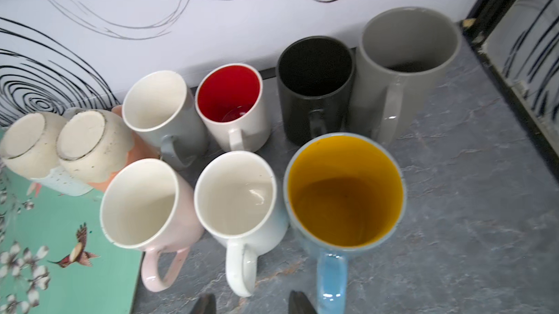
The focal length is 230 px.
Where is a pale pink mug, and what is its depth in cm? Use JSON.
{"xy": [148, 218], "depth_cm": 26.8}
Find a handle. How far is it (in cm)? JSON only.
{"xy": [333, 262], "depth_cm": 16.0}
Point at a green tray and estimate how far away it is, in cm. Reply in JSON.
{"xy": [6, 297], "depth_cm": 31.7}
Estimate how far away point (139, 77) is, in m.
0.411
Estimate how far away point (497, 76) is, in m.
0.342
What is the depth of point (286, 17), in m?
0.337
